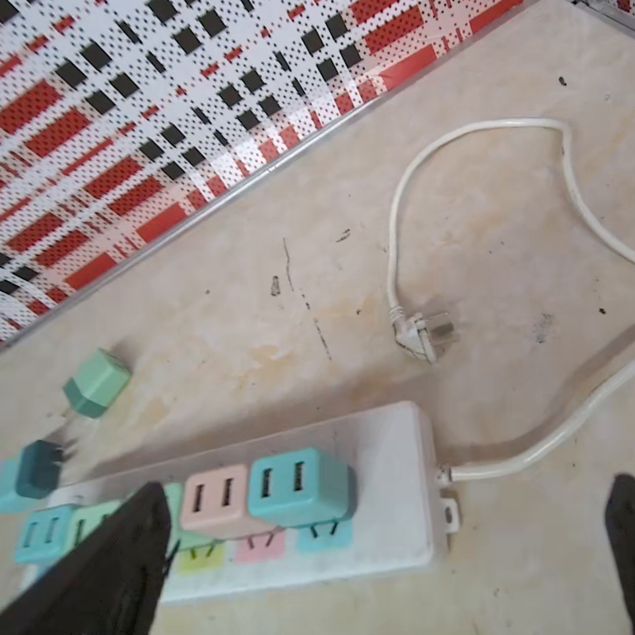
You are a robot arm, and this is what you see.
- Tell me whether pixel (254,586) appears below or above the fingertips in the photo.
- In the photo, pixel (254,586) is below the fingertips.
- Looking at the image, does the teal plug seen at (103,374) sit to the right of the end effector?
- no
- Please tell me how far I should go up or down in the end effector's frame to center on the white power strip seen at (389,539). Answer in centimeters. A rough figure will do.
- The gripper's vertical error to the white power strip seen at (389,539), expressed in its own frame, is 14 cm down.
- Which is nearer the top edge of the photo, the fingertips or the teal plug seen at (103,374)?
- The teal plug seen at (103,374) is nearer the top of the photo than the fingertips.
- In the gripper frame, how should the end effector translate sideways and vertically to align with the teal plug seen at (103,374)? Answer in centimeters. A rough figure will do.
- To center the teal plug seen at (103,374) on the tool axis, the gripper moves 25 cm left and 18 cm down.
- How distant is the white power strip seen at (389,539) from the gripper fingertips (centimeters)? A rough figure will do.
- The gap from the gripper tips to the white power strip seen at (389,539) is around 16 cm.
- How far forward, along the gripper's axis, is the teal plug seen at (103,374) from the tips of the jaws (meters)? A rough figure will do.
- The teal plug seen at (103,374) lies ahead of the gripper tips, along the gripper axis, by 0.25 m.
